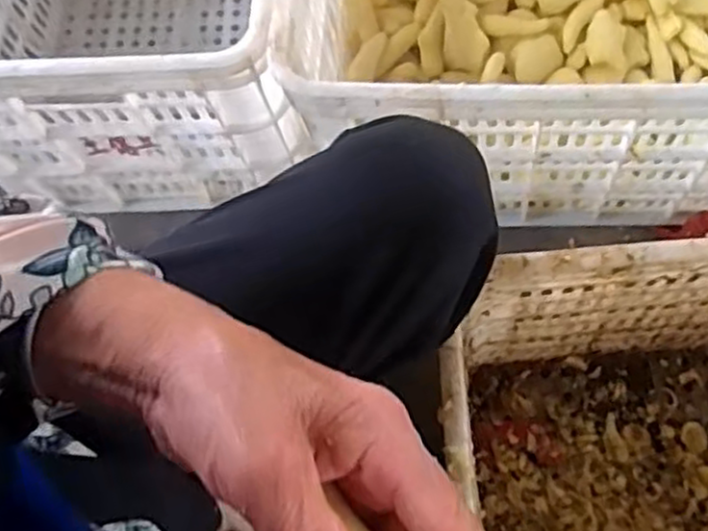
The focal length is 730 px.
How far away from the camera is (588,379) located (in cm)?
72.6

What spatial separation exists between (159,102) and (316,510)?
1.722 feet

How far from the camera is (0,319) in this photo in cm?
26.7

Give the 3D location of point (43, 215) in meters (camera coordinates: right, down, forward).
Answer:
(-0.107, -0.018, 0.282)

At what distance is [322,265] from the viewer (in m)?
0.366

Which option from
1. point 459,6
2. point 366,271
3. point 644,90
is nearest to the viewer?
point 366,271

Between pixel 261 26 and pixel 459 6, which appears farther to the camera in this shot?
pixel 459 6

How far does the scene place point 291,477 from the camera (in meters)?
0.221

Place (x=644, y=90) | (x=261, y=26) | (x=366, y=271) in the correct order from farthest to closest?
1. (x=261, y=26)
2. (x=644, y=90)
3. (x=366, y=271)

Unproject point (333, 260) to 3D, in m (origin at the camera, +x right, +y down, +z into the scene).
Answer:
(-0.008, -0.003, 0.366)

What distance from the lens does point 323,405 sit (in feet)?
0.767

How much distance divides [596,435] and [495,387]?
0.368ft

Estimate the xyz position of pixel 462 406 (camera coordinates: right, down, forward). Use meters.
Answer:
(0.073, 0.092, 0.477)

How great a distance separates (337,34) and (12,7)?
1.231 ft

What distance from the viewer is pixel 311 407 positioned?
23.3 centimetres

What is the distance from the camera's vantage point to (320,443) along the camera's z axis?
0.780ft

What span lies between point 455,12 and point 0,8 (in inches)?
19.48

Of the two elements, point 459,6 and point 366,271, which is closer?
point 366,271

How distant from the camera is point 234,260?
37.2 cm

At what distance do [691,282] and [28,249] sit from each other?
0.456m

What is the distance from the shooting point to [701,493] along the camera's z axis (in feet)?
2.210

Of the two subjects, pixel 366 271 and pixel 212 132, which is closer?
pixel 366 271

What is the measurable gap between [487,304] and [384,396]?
0.332m
